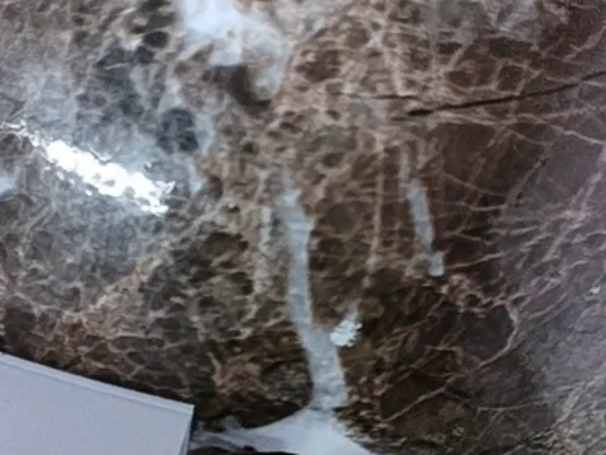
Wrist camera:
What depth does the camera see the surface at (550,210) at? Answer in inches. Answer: Approximately 2.6 inches
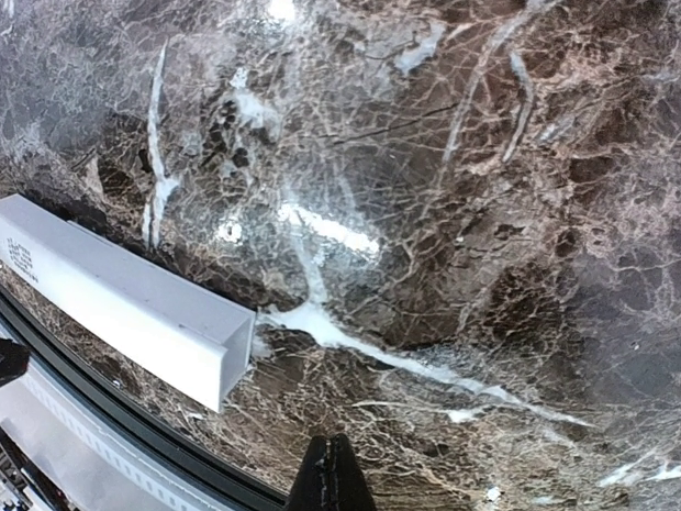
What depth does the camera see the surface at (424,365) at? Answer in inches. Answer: Approximately 4.3 inches
